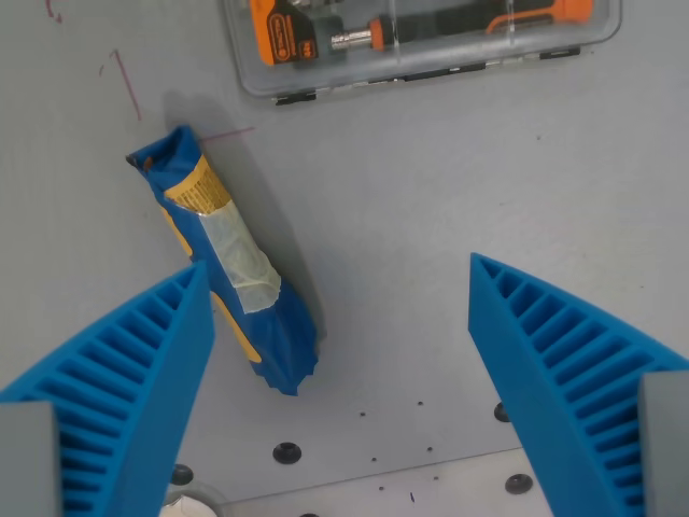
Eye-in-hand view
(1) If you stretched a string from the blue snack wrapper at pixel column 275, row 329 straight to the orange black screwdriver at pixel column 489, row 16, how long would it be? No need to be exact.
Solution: roughly 0.19 m
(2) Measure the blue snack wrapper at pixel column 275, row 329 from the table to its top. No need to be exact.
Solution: roughly 0.04 m
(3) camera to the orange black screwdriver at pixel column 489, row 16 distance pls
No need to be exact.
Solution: roughly 0.28 m
